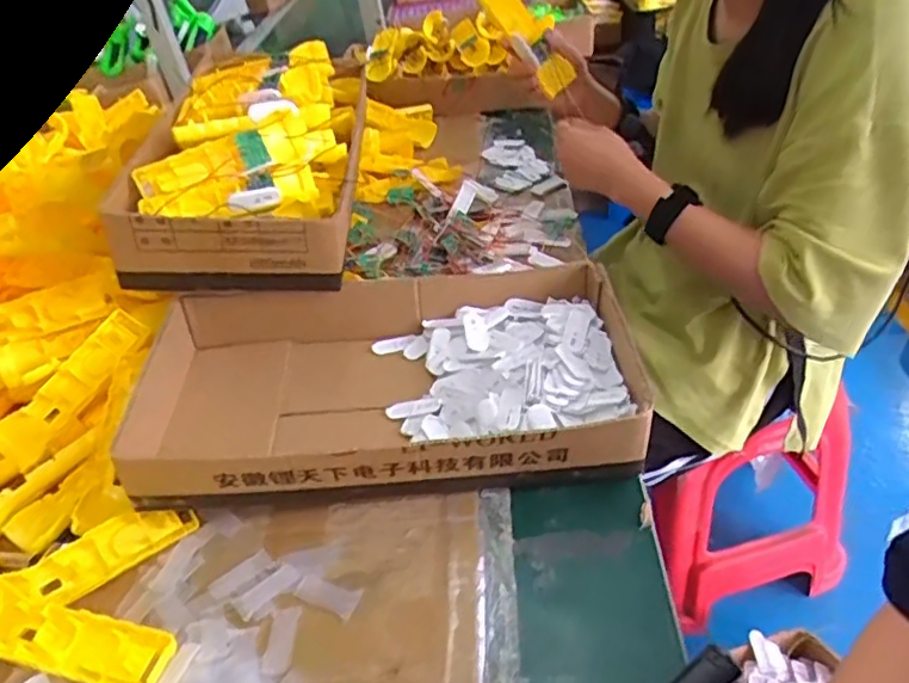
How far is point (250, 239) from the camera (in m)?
0.71
